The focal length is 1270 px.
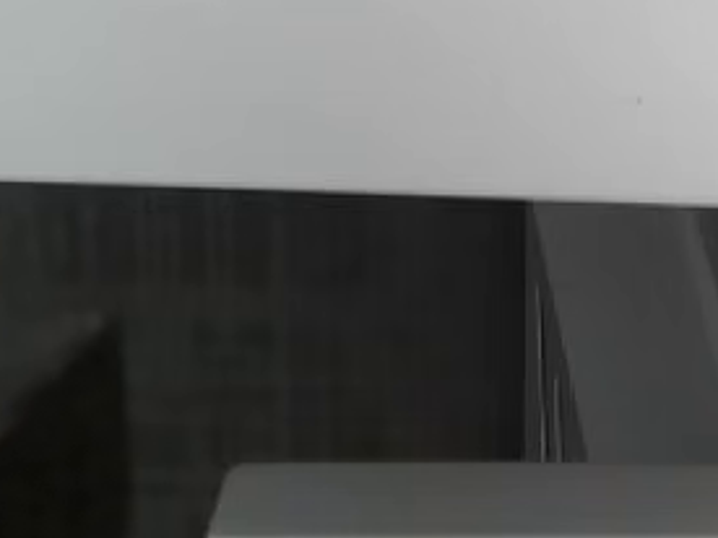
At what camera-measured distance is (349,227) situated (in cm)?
105.0

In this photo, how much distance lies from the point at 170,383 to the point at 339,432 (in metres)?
0.155

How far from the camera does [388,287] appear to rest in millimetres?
1072

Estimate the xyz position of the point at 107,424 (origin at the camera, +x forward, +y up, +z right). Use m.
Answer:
(0.119, -0.014, -0.022)

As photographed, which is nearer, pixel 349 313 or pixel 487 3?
pixel 487 3

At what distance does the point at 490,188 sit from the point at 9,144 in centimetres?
8.8

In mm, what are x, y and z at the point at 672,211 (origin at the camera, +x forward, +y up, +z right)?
(253, 11, 63)

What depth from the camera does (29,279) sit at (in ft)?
3.672

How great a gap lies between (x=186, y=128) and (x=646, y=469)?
107 millimetres

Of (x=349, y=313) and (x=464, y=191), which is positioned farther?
(x=349, y=313)

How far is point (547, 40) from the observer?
0.217 m

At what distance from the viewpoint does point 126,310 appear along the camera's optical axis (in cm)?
112.5

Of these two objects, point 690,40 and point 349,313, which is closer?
point 690,40

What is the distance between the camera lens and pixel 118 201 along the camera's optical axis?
3.519ft

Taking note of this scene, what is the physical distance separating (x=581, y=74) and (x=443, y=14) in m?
0.026

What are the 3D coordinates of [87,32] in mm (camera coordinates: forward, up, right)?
(227, 42, -48)

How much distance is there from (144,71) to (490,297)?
2.775 feet

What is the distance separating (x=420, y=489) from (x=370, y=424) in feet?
2.984

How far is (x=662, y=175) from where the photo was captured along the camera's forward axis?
0.225 metres

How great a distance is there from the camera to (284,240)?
42.04 inches

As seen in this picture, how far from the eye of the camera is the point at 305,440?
116.8 centimetres
